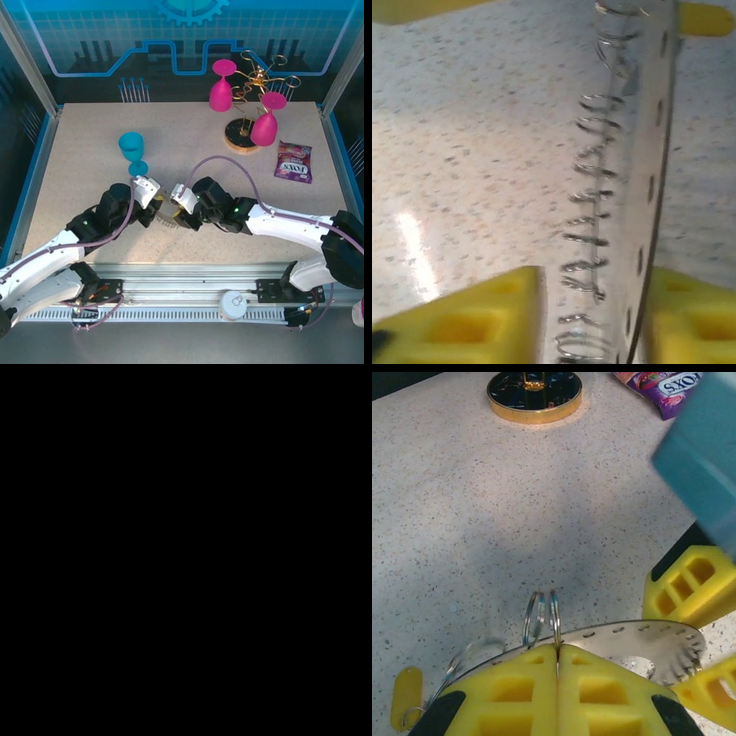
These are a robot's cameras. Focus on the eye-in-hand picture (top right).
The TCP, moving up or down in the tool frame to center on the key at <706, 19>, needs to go 0.9 in up.
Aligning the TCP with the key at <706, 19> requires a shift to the right.
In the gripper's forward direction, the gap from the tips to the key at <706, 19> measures 7.7 in.
